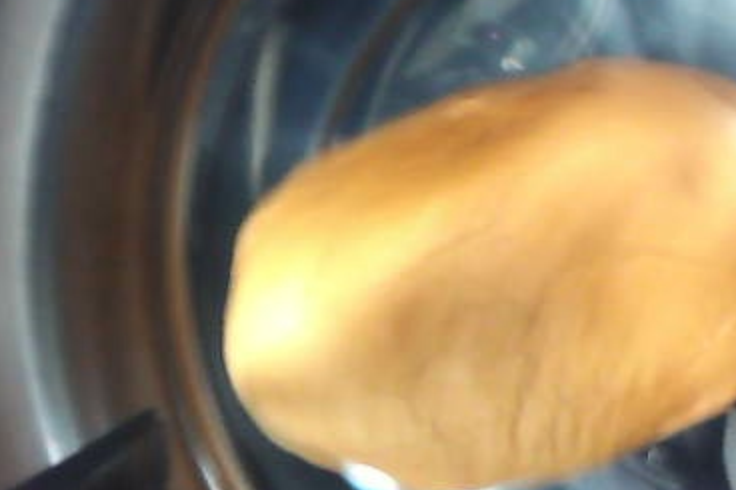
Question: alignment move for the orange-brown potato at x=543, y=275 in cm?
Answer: 1.1 right, 2.6 up

